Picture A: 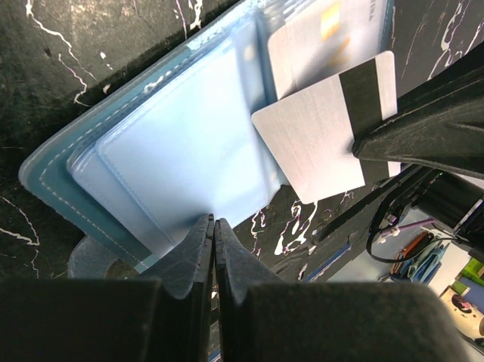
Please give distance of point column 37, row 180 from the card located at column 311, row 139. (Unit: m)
~0.106m

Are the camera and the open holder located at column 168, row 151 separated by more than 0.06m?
yep

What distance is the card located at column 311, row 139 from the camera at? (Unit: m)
~0.144m

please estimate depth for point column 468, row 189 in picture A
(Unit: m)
~0.412m

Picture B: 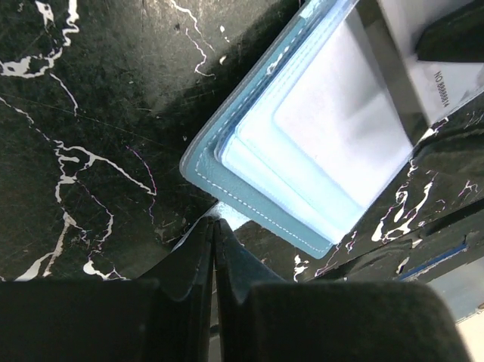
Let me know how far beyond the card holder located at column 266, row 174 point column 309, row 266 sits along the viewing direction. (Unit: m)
~0.106m

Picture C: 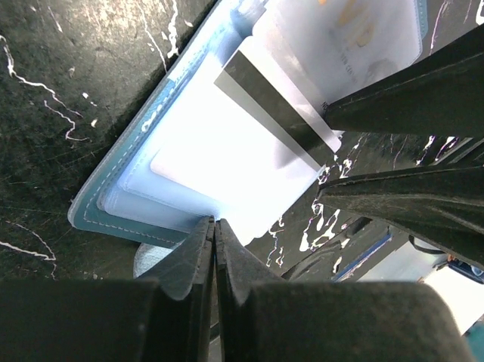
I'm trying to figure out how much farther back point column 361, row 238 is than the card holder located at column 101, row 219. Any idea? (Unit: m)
~0.225m

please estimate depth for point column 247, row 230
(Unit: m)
~0.165m

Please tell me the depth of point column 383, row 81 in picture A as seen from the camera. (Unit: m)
~0.125m

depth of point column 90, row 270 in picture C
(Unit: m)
~0.129m

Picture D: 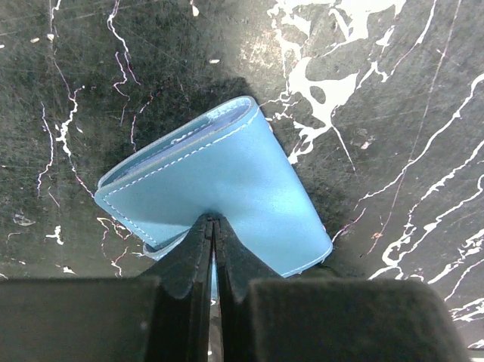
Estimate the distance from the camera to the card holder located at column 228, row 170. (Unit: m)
~0.129m

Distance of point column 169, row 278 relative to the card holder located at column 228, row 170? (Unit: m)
~0.059m

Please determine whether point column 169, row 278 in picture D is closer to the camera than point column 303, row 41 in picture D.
yep

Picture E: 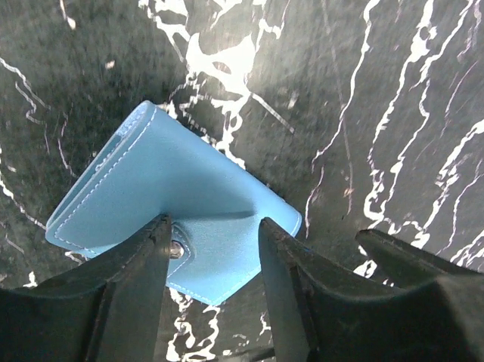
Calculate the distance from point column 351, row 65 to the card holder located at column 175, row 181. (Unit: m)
~0.094m

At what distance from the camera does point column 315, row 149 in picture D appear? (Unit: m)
~0.149m

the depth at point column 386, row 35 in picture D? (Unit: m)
~0.118m

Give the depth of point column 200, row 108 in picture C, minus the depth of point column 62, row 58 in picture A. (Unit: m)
0.030m

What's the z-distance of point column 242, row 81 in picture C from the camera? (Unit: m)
~0.108m

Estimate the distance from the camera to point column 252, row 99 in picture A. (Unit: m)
~0.120m

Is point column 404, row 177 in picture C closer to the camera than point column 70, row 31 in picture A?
nope

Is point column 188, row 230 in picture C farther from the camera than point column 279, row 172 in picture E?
nope

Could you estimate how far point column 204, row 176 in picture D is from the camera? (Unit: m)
~0.129m

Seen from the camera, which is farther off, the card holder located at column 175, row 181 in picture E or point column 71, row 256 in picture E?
point column 71, row 256 in picture E

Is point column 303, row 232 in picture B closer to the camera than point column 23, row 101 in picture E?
nope

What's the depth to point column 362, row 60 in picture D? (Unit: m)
~0.123m

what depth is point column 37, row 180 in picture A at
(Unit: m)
~0.084m

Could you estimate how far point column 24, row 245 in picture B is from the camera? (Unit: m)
~0.114m

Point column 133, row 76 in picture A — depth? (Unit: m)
~0.091m

